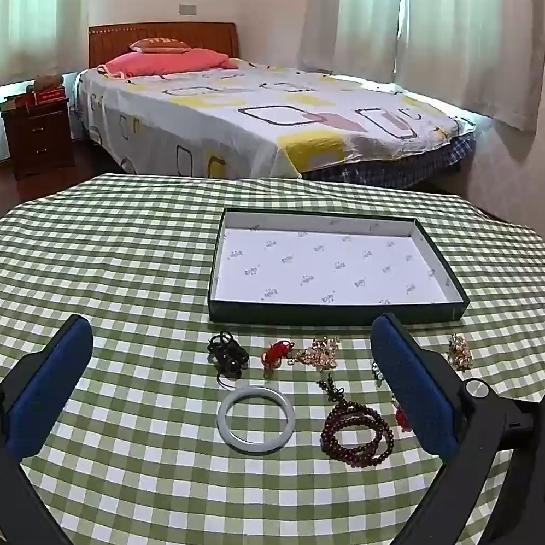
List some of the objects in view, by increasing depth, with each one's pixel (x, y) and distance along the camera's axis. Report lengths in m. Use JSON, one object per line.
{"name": "white bangle bracelet", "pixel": [228, 437], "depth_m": 0.251}
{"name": "gold beaded jewelry", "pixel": [459, 356], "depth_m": 0.305}
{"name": "black cord bracelet", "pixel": [230, 358], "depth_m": 0.315}
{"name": "red pendant", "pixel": [271, 359], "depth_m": 0.316}
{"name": "gold beaded jewelry", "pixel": [322, 354], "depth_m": 0.333}
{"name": "green shallow box", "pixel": [279, 268], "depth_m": 0.461}
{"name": "bed", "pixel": [249, 119], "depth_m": 0.891}
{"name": "brown wooden nightstand", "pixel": [39, 137], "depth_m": 1.900}
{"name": "pink pillow", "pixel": [128, 65], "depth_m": 2.002}

